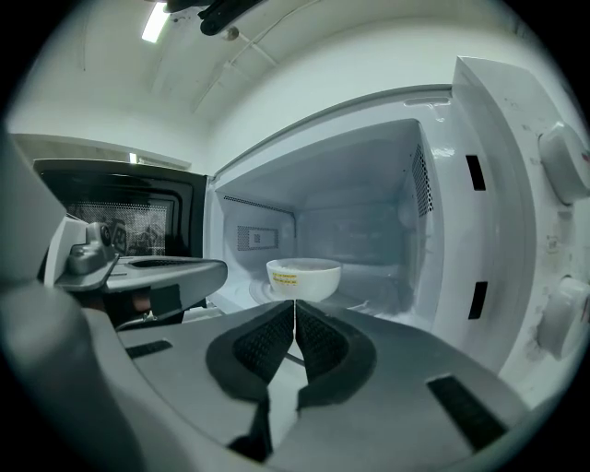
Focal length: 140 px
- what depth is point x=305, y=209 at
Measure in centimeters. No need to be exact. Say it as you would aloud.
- Thirty-nine centimetres
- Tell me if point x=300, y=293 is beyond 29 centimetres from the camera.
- No
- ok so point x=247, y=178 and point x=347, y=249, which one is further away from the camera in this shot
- Point x=347, y=249
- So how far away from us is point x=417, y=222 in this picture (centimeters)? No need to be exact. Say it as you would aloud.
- Twelve centimetres
